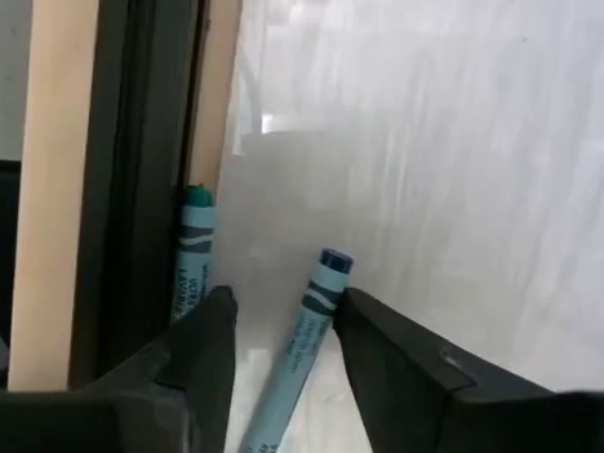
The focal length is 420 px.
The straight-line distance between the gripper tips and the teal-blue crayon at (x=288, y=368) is 1.6 centimetres.
